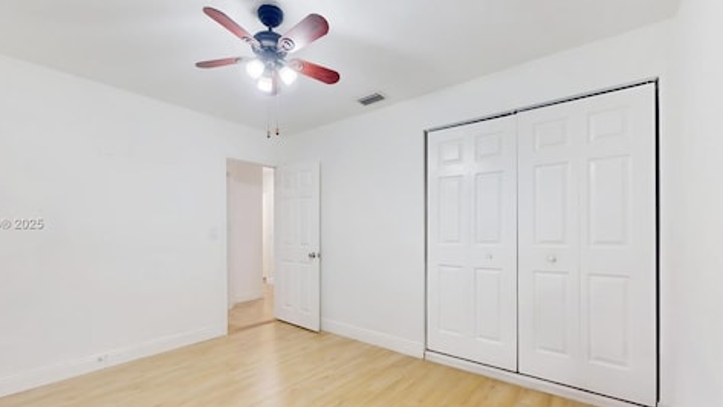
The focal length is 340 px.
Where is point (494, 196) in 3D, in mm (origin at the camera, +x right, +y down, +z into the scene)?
(1079, -42, 2906)

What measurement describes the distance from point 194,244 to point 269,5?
2.57 meters

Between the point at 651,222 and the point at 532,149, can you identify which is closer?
the point at 651,222

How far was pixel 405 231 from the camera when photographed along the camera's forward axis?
3413 millimetres

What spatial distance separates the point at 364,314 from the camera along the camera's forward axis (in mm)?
3636

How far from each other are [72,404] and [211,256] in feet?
5.77

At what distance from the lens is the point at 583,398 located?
2407mm

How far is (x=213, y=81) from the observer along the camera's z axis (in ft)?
9.65

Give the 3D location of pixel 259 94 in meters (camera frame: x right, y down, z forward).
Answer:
(-1.00, -1.04, 3.27)

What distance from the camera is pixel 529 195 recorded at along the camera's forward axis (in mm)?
2725

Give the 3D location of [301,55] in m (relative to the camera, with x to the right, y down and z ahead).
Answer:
(-0.46, -1.08, 2.57)

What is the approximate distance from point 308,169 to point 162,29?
2.23 m

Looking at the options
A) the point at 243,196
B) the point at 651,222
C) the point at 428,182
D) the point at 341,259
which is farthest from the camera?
the point at 243,196

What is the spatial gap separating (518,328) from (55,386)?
12.0 feet

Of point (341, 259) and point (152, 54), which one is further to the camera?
point (341, 259)

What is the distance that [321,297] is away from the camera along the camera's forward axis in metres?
4.02

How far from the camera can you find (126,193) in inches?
120

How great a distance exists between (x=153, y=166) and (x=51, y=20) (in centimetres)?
144

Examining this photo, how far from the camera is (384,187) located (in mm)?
3592

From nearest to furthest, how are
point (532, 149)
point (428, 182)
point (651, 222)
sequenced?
1. point (651, 222)
2. point (532, 149)
3. point (428, 182)

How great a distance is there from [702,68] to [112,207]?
4090 mm

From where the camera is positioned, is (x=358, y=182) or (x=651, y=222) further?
(x=358, y=182)

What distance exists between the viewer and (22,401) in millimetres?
2142
